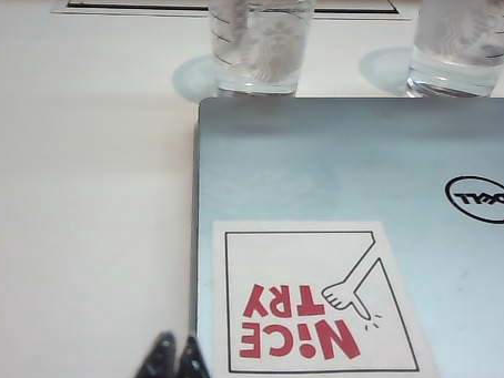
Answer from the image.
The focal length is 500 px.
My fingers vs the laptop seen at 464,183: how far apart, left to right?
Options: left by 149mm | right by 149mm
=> right by 149mm
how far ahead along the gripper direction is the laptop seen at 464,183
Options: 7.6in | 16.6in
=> 7.6in
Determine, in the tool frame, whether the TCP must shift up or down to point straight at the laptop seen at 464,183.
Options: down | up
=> down
